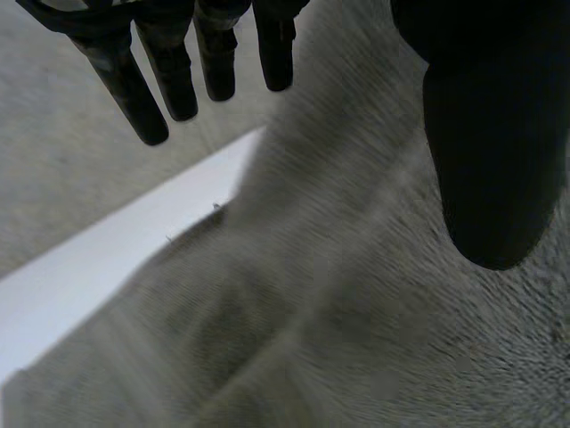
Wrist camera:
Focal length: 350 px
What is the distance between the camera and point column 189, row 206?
536 millimetres
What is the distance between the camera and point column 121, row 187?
545 millimetres
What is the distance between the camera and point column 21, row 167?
469 millimetres
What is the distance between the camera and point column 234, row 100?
617 millimetres
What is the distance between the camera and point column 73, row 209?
516 millimetres
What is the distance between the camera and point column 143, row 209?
540 millimetres
